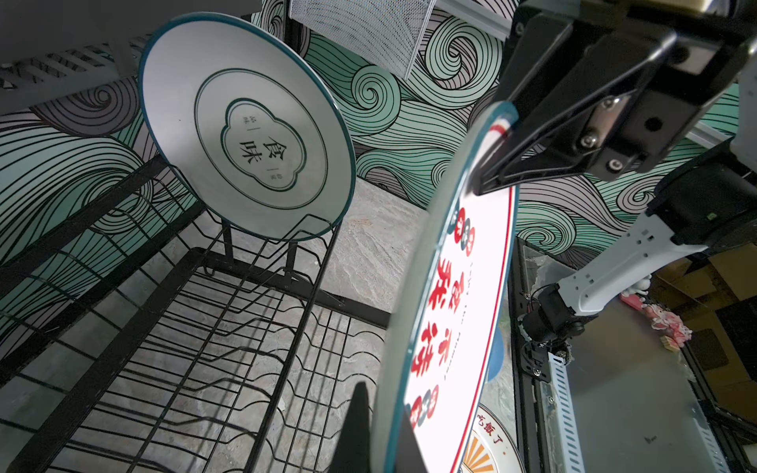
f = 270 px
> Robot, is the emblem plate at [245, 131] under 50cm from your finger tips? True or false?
true
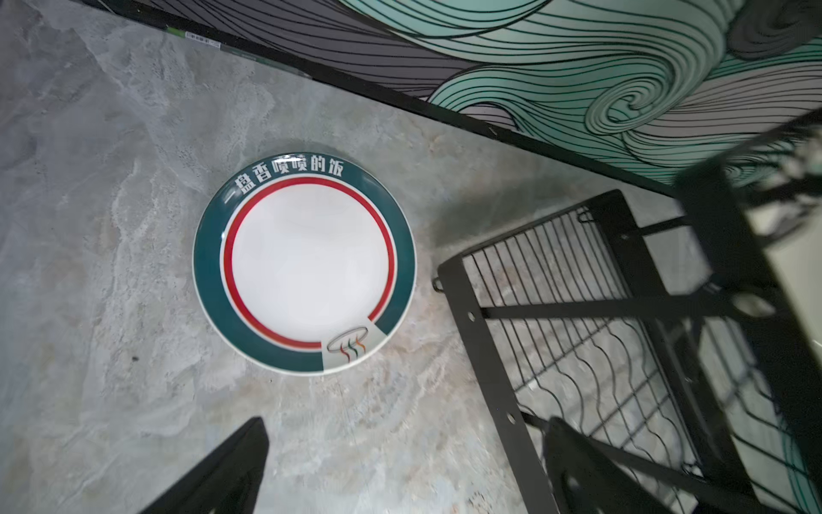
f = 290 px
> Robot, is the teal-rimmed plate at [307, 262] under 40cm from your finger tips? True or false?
true
